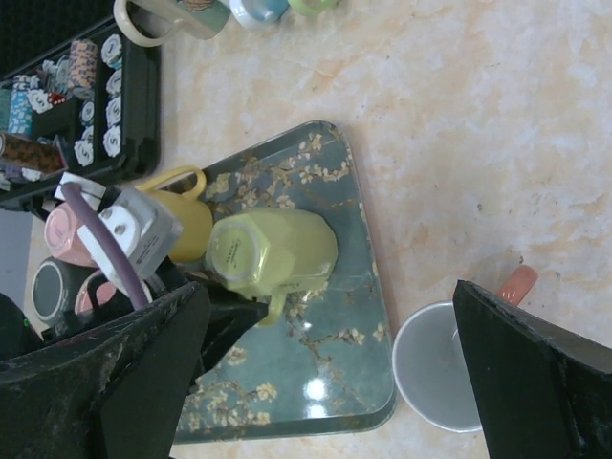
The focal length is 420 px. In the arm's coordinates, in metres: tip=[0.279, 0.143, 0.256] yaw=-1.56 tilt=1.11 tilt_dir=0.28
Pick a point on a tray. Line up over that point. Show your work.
Tray: at (300, 382)
Going straight down, the gripper lands at: (463, 298)
Offset right in the image ~ -0.167 m
Offset up in the image ~ -0.085 m
Image right, in the arm's axes = (cos(yaw), sin(yaw)) = (cos(-1.56), sin(-1.56)) = (0.011, -1.000)
Image up, in the arm's axes = (-sin(yaw), cos(yaw)) = (1.000, 0.011)
Move = offset right * image right + offset up * image up = -0.167 * (0.011, -1.000) + (-0.085) * (1.000, 0.011) = (-0.087, 0.166) m
Target = tip + move = (0.279, 0.143) + (-0.087, 0.166) = (0.192, 0.309) m
Distance to move = sqrt((-0.087)**2 + 0.166**2) = 0.187 m
Lined up to begin with (within 0.02 m)? 0.187 >= 0.02, so no
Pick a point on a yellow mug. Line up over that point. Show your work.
Yellow mug: at (190, 209)
Going straight down, the gripper lands at: (463, 298)
Offset right in the image ~ -0.295 m
Offset up in the image ~ 0.101 m
Image right, in the arm's axes = (cos(yaw), sin(yaw)) = (cos(-1.56), sin(-1.56)) = (0.011, -1.000)
Image up, in the arm's axes = (-sin(yaw), cos(yaw)) = (1.000, 0.011)
Move = offset right * image right + offset up * image up = -0.295 * (0.011, -1.000) + 0.101 * (1.000, 0.011) = (0.098, 0.296) m
Target = tip + move = (0.279, 0.143) + (0.098, 0.296) = (0.377, 0.439) m
Distance to move = sqrt(0.098**2 + 0.296**2) = 0.312 m
Lined up to begin with (within 0.02 m)? 0.312 >= 0.02, so no
